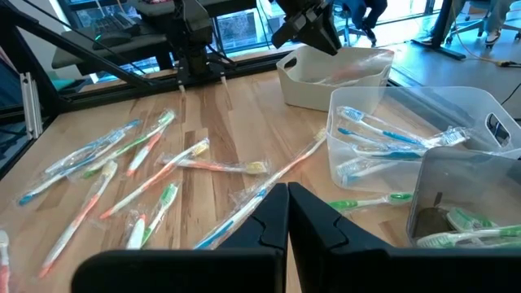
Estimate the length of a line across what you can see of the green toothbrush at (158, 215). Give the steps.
True span ≈ 8.7 cm
Edge pixels: (145, 243), (174, 184)
Span in pixels = √((174 − 145)² + (243 − 184)²) = 66 px
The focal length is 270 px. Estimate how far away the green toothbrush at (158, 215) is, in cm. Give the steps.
Depth = focal length × true span / span in pixels = 270 × 8.7 / 66 = 35.6 cm
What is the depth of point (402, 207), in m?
0.308
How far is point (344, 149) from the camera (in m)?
0.361
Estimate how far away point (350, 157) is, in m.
0.359
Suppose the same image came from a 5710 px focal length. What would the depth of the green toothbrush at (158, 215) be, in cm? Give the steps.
Depth = focal length × true span / span in pixels = 5710 × 8.7 / 66 = 752.7 cm
